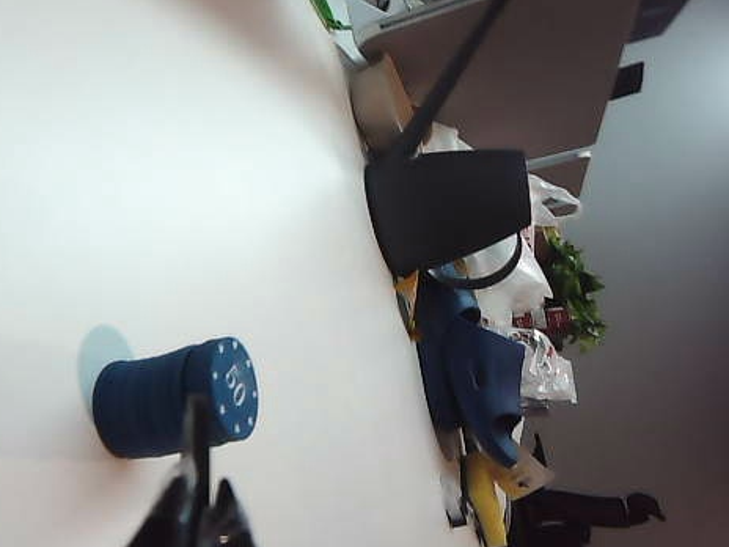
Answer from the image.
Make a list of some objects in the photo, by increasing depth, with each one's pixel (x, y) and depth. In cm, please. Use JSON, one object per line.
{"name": "blue poker chip stack", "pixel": [139, 406], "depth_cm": 26.6}
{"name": "blue cloth", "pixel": [472, 373], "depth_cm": 84.6}
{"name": "clear plastic bag", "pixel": [545, 374], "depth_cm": 114.1}
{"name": "green potted plant", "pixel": [574, 288], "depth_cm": 178.4}

